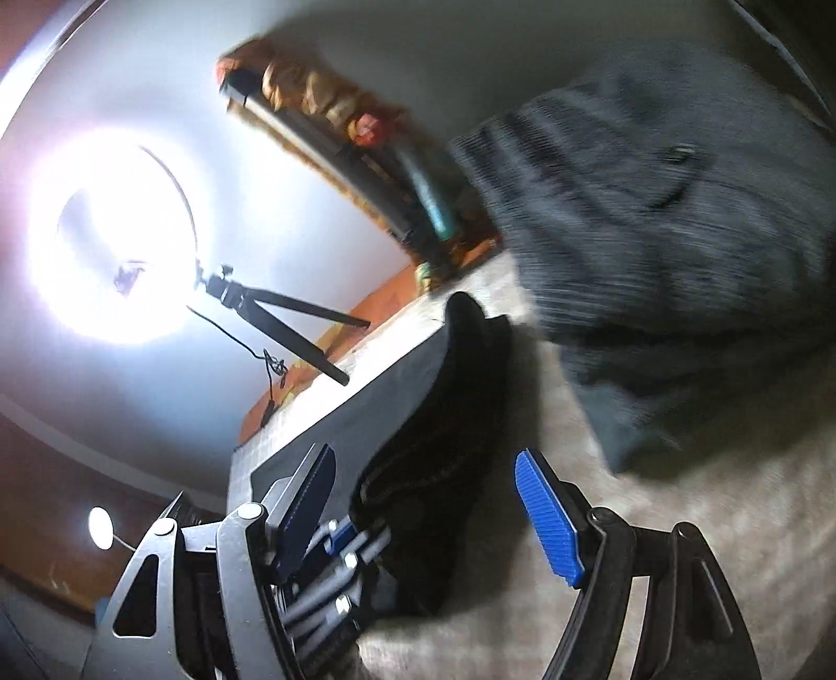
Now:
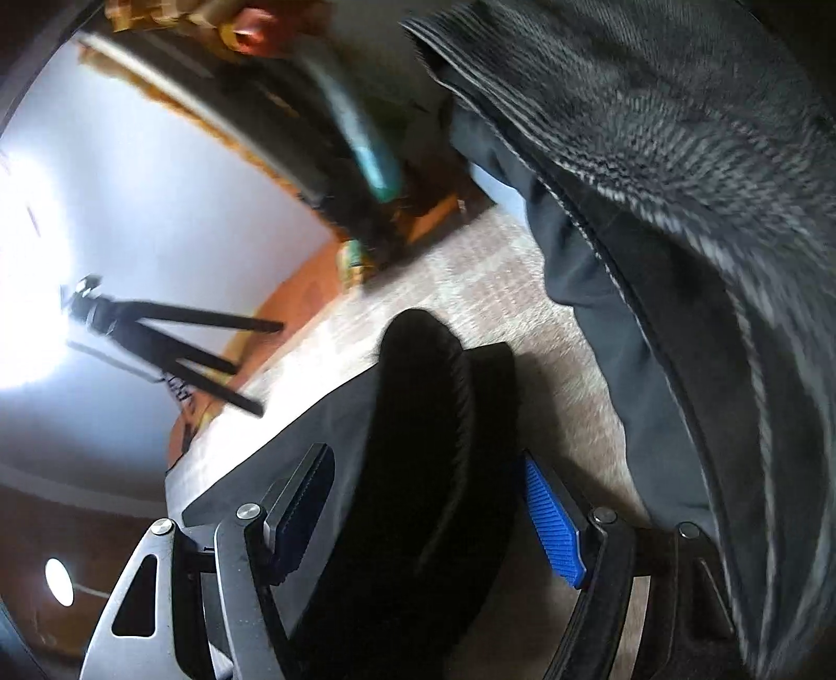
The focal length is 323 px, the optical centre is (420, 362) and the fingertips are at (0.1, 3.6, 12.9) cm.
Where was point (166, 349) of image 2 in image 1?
[283, 325]
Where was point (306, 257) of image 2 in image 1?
[390, 276]
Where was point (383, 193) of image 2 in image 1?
[444, 234]
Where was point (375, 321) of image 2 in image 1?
[436, 314]
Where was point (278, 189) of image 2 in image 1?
[375, 227]
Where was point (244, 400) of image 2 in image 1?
[336, 370]
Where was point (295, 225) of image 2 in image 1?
[385, 253]
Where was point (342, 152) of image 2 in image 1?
[418, 206]
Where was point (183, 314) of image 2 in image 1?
[299, 303]
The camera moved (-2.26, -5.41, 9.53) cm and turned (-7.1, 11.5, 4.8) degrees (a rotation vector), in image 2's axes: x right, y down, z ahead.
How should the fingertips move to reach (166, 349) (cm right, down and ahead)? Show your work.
In image 1: (283, 325)
Lens distortion: large, but it mostly cancels out here
Corrected for the turn = (283, 325) rotated by (7.1, -11.5, -4.8) degrees = (189, 293)
Disparity in y = 293 - 349 = -56 px
Pixels from centre = 293 - 362 = -69 px
Depth = (focal length * move down - pixels from centre * move ahead) / disparity = (323 * (-5.41) - (-69) * 9.53) / (-56) = (-1747.43 - (-657.57)) / (-56) = -1089.86 / (-56) = 19.5 cm
Right of the camera ~ -19.9 cm
Down from the camera ~ -1.1 cm
Offset = (right, down, depth) - fingertips = (-19.9, -1.1, 19.5) - (0.1, 3.6, 12.9) = (-20.0, -4.7, 6.6) cm
Would the fingertips close on that exact spot? no
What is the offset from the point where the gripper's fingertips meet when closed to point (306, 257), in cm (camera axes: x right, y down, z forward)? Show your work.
In image 1: (390, 276)
Lens distortion: too large to triangulate
Depth by eye ~ 26.4 cm
Right of the camera ~ -10.2 cm
Down from the camera ~ -9.4 cm
Offset = (right, down, depth) - fingertips = (-10.2, -9.4, 26.4) - (0.1, 3.6, 12.9) = (-10.3, -13.0, 13.5) cm
Would the fingertips close on that exact spot? no
